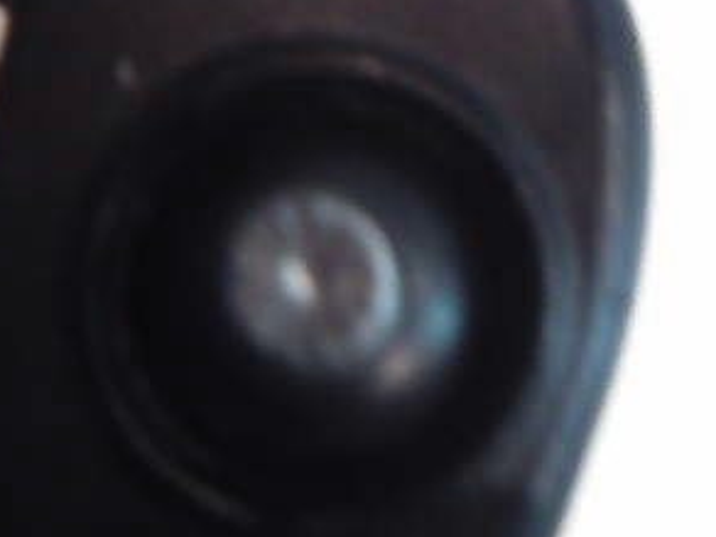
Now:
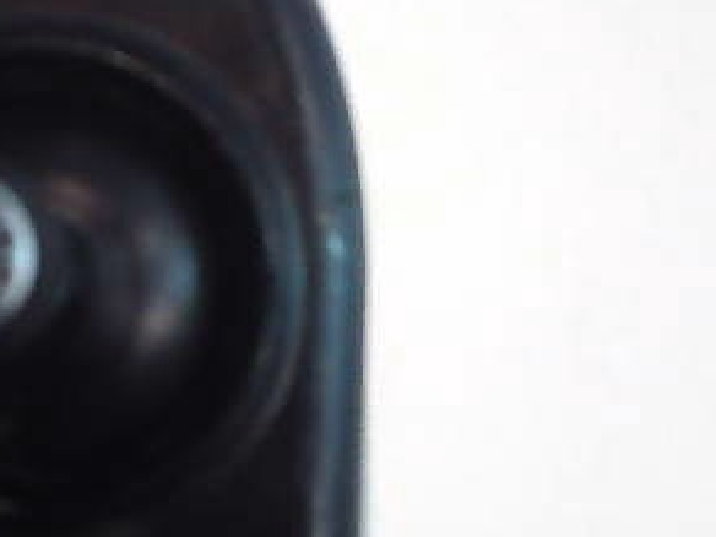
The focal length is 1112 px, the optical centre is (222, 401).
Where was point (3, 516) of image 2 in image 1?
moved
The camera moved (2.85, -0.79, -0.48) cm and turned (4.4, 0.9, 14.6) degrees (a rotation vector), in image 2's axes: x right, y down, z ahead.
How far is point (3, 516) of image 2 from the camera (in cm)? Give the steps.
Match in image 1: it moved, so can't triangulate
Depth by eye ≈ 7.8 cm
